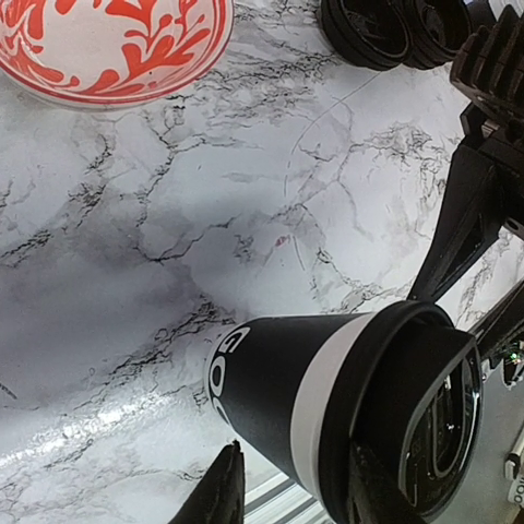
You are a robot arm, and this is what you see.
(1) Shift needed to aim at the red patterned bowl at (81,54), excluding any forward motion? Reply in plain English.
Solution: To point right at the red patterned bowl, I need to shift 0.105 m left and 0.125 m up.
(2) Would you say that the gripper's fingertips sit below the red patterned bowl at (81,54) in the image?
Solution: Yes.
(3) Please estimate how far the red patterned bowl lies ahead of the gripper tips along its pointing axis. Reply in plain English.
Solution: Counting only the direction the gripper points, the red patterned bowl is ahead of the jaw tips by 0.107 m.
